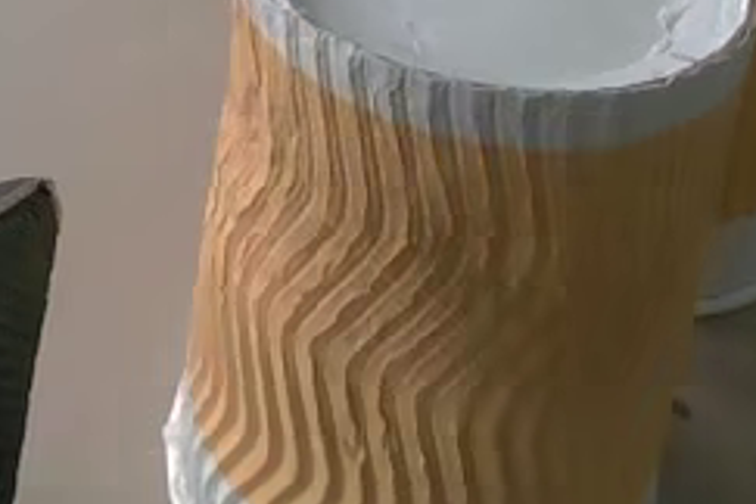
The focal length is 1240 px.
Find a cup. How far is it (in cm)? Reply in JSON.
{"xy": [496, 26], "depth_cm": 12.2}
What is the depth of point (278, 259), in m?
0.13
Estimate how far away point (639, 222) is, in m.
0.12
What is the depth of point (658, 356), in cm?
13.7
